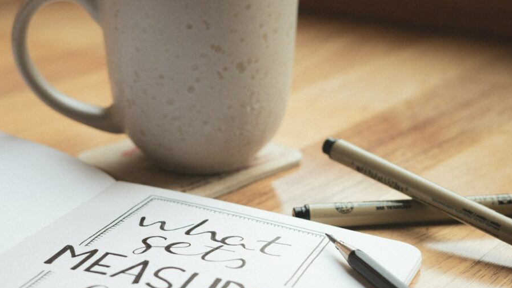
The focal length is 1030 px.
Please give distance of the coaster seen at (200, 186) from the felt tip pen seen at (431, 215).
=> From the coaster seen at (200, 186) to the felt tip pen seen at (431, 215) it is 3.9 in.
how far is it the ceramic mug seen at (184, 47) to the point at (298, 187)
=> The Euclidean distance from the ceramic mug seen at (184, 47) to the point at (298, 187) measures 3.2 in.
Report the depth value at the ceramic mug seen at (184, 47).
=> The camera depth at the ceramic mug seen at (184, 47) is 16.3 in.
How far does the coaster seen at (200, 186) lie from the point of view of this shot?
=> The distance from the camera to the coaster seen at (200, 186) is 17.4 in.
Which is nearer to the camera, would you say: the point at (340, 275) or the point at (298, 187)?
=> Between the point at (340, 275) and the point at (298, 187), the one that comes first in depth is the point at (340, 275).
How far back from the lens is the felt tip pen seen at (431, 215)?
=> Measured from the camera, the felt tip pen seen at (431, 215) is 16.3 in away.
